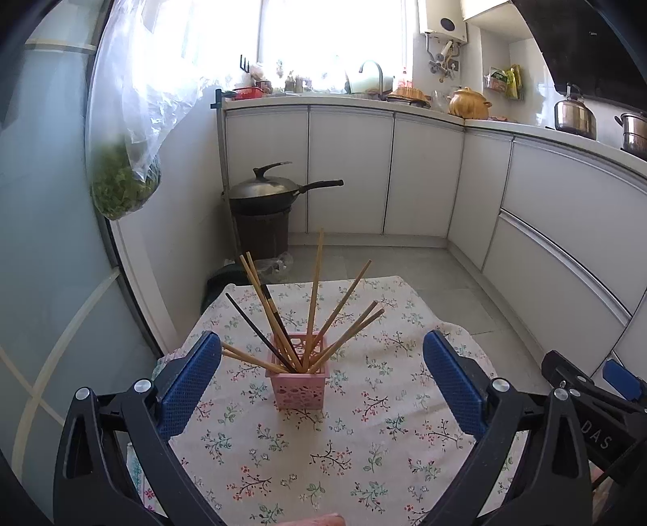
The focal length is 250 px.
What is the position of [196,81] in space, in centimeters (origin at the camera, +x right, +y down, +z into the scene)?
(-18.0, -25.8, 24.8)

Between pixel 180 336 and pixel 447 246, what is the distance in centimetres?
145.4

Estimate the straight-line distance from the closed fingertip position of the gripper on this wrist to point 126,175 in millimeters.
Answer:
248

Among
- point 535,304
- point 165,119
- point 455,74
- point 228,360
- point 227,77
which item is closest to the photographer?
point 165,119

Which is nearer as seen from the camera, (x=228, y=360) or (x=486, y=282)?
(x=228, y=360)

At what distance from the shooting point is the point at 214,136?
91.3cm

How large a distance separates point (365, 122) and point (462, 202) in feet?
2.157

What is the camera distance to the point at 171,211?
0.645 meters

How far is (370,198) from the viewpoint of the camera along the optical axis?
48.58 inches

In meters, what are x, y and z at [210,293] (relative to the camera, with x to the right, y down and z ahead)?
(-0.460, 0.119, 0.931)

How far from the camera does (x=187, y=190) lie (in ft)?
2.427

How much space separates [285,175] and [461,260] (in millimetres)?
1049

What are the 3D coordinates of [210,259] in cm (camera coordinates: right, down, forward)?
(-48.1, -2.3, 98.2)

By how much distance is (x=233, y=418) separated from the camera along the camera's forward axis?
0.998 feet

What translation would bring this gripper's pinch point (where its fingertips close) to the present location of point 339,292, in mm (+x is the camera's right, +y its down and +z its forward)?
(35, 30, 441)

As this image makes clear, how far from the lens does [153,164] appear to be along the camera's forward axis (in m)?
0.212

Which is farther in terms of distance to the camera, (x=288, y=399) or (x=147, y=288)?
(x=147, y=288)

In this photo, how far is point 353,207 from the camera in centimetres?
125.8

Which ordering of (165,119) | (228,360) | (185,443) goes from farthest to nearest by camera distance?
(228,360) > (185,443) > (165,119)

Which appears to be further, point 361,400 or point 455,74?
point 455,74

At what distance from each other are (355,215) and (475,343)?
95.4cm

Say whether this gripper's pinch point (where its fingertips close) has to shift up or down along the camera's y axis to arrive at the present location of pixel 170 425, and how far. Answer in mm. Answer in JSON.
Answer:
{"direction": "down", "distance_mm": 19}

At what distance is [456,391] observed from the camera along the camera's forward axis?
7.4cm

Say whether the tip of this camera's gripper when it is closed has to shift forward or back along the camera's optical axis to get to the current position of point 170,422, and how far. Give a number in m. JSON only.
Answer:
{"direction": "back", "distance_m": 0.071}

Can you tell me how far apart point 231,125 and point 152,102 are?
979 mm

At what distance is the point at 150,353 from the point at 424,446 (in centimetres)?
51.7

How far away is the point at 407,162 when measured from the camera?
3.709ft
